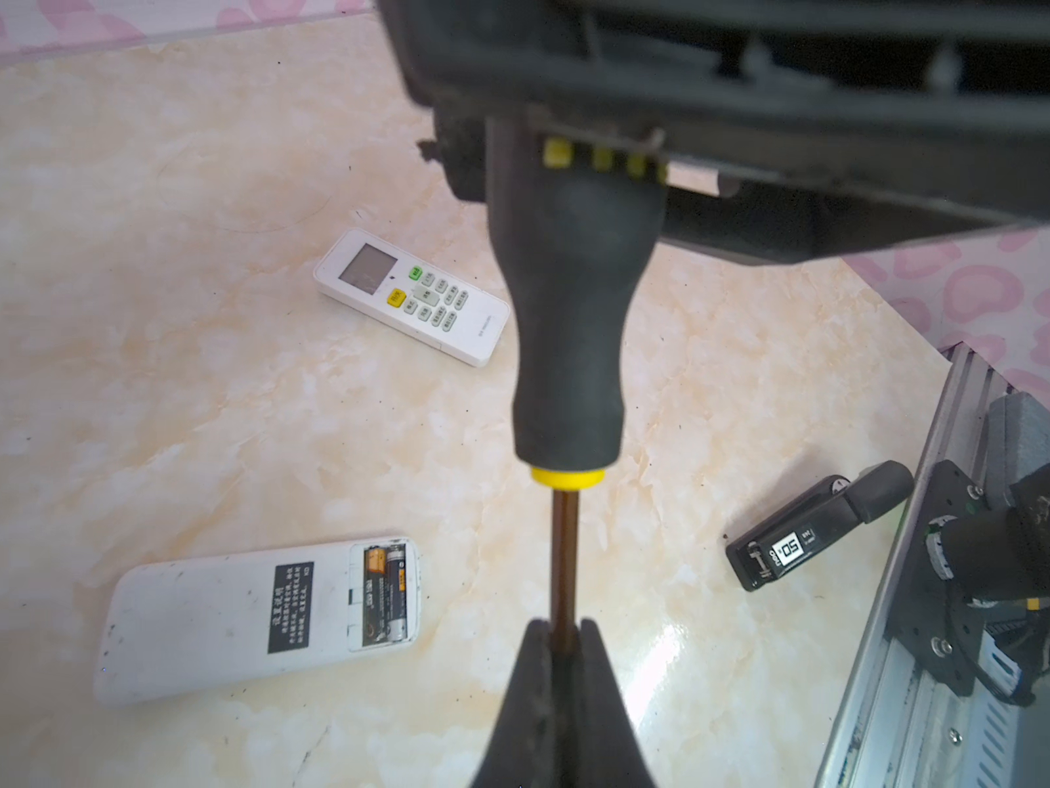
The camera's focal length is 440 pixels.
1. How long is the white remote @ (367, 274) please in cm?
13.0
